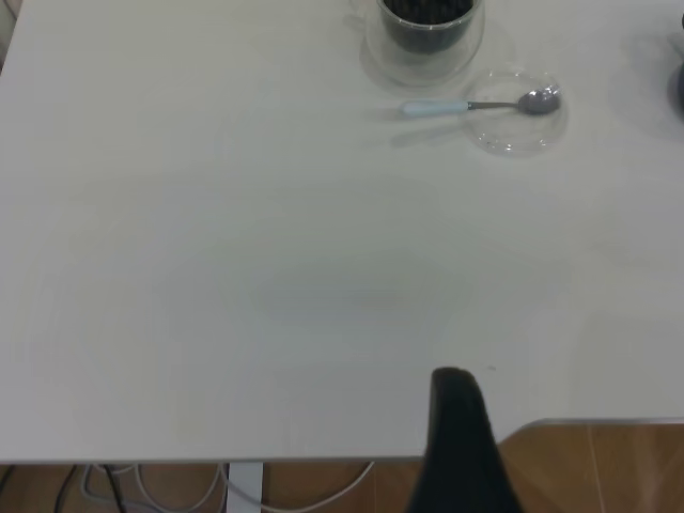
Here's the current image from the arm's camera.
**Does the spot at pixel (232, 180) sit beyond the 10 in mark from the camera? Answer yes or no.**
yes

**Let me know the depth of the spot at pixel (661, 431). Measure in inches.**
It's 49.3 in away.

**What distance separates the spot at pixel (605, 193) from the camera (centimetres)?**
The camera is 52.4 cm from the spot at pixel (605, 193).

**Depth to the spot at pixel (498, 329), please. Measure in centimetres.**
47.7 cm or so.

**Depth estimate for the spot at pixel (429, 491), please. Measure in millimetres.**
It's about 86 mm away.

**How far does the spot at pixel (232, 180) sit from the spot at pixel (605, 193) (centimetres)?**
It comes to 29.9 cm.

